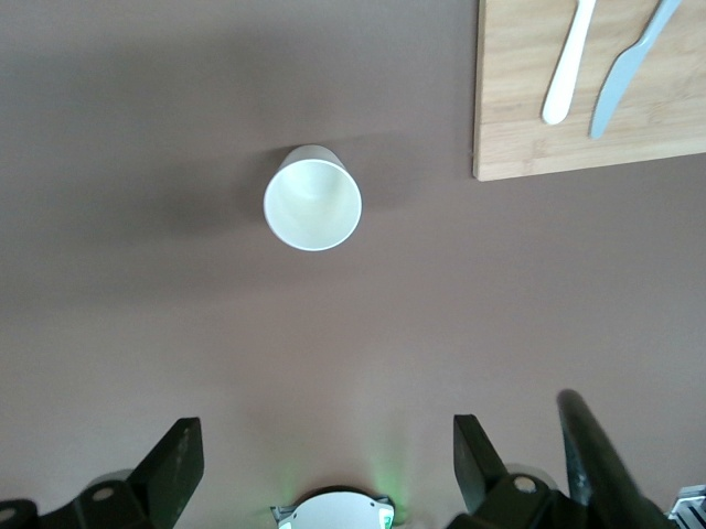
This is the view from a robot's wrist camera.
**In the wrist camera's image, what's the vertical gap between the wooden cutting board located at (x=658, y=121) and the gripper's pointing direction?**
Up 16.7 cm.

**Along the viewing direction, how far away is the wooden cutting board?**
~39.4 cm.

**gripper pushed 40 cm where it points... still short of the cup?**
No.

**Exercise: find the lateral displacement from the fingertips to the wooden cutting board.**
Right 29.5 cm.

**Find the gripper displacement, left-right and up-down in the camera view, that aligns it with the cup.**
Left 2.7 cm / up 9.0 cm.

